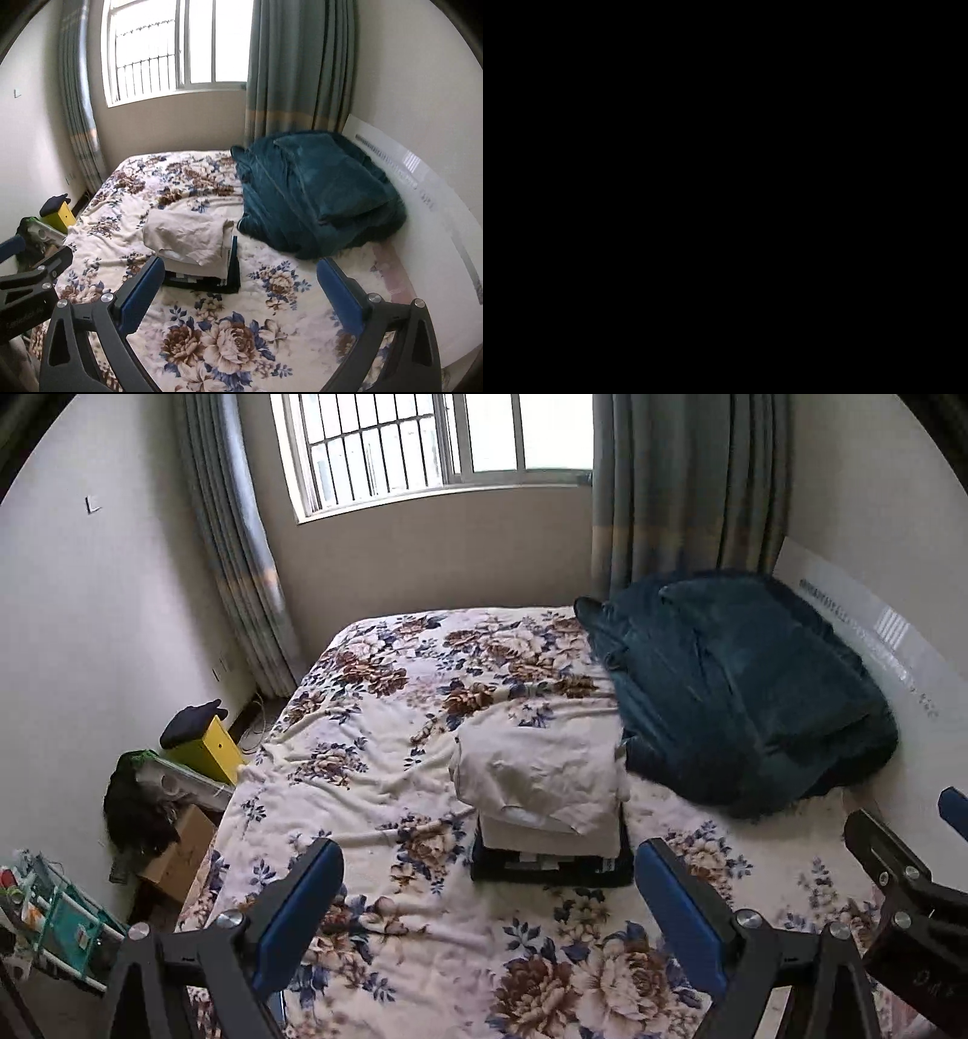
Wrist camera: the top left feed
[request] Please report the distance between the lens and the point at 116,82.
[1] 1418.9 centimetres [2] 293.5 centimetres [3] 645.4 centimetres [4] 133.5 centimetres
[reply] 4
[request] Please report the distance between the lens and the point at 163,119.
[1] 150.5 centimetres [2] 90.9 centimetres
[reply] 1
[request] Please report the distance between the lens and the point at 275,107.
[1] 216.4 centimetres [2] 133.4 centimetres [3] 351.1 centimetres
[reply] 2
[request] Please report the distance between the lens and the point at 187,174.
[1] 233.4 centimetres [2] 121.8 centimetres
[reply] 2
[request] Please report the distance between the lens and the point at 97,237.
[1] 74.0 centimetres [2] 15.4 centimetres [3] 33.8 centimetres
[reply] 1
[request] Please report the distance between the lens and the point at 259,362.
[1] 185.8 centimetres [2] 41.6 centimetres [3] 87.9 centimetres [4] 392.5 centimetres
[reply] 2
